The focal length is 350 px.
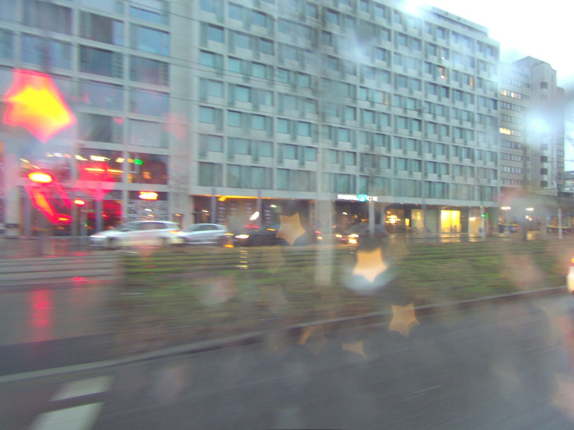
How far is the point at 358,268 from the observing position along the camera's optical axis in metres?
9.45

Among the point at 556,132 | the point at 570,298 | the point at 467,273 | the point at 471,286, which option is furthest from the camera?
the point at 556,132

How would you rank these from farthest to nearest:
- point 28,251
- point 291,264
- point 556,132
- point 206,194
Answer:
point 206,194
point 28,251
point 556,132
point 291,264

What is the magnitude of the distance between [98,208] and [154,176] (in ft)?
22.1

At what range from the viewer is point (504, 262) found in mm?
11198

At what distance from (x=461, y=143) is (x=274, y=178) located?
32.1 m

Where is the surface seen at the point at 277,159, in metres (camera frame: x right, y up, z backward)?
(-1.04, 6.17, -40.94)

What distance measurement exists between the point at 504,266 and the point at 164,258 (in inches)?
410

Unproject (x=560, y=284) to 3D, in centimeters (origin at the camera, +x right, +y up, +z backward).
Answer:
(414, -101, -509)

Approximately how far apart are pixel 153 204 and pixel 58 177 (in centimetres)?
2340

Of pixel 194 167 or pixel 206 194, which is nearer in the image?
pixel 194 167

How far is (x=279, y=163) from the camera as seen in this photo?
4080 cm

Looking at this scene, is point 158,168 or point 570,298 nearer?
point 570,298

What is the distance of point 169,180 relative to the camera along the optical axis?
37675 mm

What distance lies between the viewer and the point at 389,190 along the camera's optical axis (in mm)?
47499

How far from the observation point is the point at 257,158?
130 feet

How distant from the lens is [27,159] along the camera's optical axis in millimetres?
13775

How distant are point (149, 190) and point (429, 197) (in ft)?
123

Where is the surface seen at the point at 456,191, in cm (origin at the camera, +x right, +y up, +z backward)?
(2633, 345, -5325)

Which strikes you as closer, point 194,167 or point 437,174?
point 194,167

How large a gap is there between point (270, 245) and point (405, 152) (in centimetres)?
3751

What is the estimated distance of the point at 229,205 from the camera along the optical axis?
31252 mm

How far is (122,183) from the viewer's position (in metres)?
35.8
